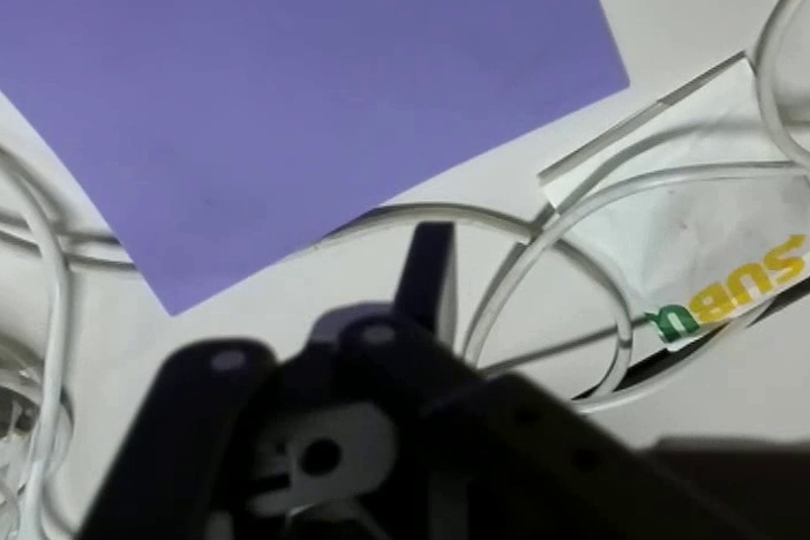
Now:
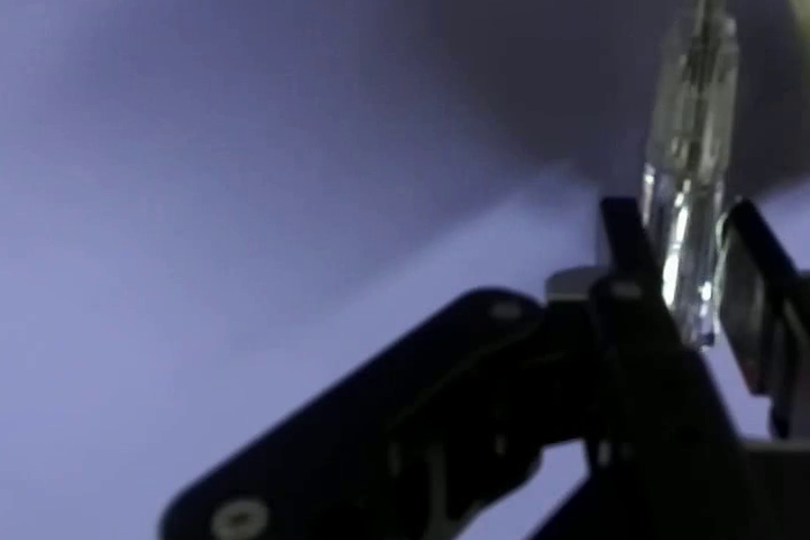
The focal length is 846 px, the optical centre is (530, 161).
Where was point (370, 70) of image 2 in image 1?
out of view
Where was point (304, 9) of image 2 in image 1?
out of view
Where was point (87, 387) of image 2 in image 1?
out of view
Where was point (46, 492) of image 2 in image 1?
out of view
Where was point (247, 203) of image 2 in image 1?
out of view
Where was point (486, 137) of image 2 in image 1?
out of view
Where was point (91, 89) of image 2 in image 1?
out of view
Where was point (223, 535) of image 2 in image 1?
on the gripper
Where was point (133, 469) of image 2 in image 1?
out of view
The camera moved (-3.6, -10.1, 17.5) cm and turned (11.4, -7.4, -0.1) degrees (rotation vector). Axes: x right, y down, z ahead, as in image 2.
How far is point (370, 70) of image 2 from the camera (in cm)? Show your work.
Match in image 1: out of view, so can't triangulate
Estimated depth ≈ 16.4 cm
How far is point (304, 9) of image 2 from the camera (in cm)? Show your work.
Match in image 1: out of view, so can't triangulate
Estimated depth ≈ 15.9 cm
